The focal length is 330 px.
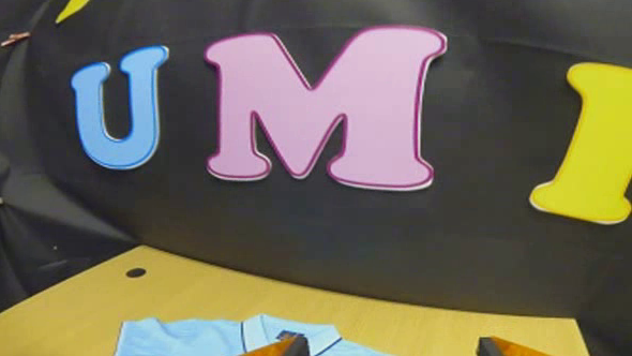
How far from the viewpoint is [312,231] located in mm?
557

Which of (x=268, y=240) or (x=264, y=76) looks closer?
(x=264, y=76)

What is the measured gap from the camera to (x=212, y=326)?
515 millimetres

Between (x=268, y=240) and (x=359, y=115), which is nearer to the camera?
(x=359, y=115)

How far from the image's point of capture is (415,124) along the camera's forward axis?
42.0cm

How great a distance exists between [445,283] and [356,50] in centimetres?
46.8

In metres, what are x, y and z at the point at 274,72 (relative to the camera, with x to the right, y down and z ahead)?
(-0.067, -0.173, 0.439)

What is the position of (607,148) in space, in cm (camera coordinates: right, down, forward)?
(41.0, -7.3, 32.2)

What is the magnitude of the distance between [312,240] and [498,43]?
0.467m

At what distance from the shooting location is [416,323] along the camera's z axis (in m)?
0.542

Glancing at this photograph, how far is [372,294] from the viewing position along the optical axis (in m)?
0.594

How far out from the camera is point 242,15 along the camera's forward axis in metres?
0.412

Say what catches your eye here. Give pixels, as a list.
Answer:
- tabletop [60,328]

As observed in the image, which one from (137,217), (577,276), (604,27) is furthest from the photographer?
(137,217)

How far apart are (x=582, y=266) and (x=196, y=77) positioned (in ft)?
2.495

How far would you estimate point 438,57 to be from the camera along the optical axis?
0.370 m

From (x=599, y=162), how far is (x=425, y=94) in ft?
0.939

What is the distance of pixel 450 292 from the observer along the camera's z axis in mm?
533
